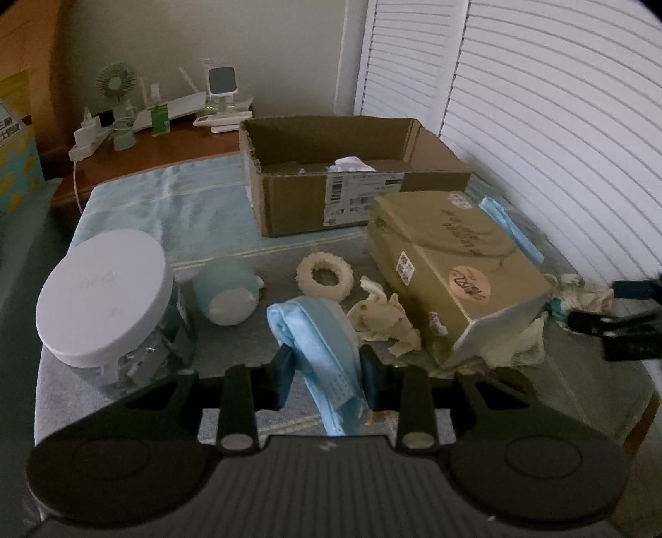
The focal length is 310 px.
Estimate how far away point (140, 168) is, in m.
0.489
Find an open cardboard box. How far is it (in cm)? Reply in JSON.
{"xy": [331, 199], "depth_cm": 26.8}
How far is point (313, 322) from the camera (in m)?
0.131
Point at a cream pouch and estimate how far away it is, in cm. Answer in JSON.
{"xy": [579, 294], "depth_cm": 22.1}
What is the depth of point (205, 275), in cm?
19.3
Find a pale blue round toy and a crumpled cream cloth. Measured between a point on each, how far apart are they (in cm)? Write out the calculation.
Pale blue round toy: at (228, 296), depth ~ 19.0 cm
Crumpled cream cloth: at (383, 321), depth ~ 19.9 cm
Difference in the image plane ~ 10.1 cm
Depth difference = 19.9 - 19.0 = 0.9 cm
Total distance = sqrt(difference in the image plane**2 + depth difference**2) = sqrt(10.1**2 + 0.9**2) = 10.1 cm
